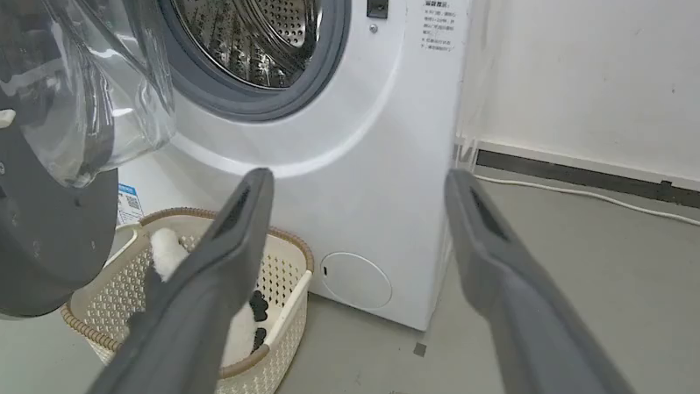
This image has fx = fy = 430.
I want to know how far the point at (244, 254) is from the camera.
3.6in
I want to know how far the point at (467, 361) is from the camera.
25.7in
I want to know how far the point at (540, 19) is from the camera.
32.7in
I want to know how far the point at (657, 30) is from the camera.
30.1in
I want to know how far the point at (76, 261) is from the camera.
13.4in
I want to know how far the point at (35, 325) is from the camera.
27.4in
